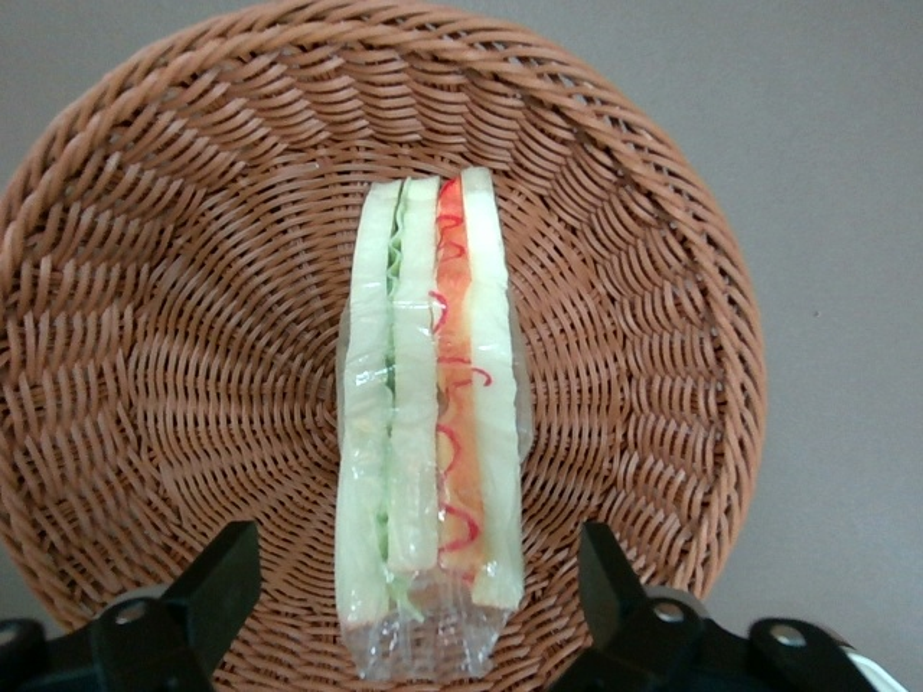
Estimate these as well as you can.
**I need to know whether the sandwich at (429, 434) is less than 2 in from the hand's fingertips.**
Yes

